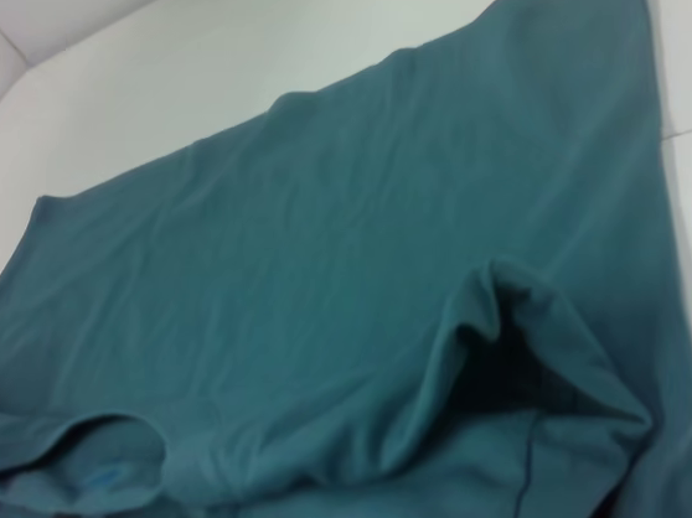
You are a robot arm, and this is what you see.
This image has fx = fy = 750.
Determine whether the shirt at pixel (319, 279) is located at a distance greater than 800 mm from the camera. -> No.
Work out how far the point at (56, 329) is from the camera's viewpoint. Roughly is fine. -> 515 mm.
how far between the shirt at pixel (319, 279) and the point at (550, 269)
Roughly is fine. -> 129 mm.
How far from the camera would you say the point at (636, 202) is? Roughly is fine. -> 315 mm.
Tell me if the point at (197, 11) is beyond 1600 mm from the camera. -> No.
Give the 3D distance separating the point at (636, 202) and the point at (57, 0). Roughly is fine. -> 955 mm.
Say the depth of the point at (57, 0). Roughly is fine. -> 1047 mm.
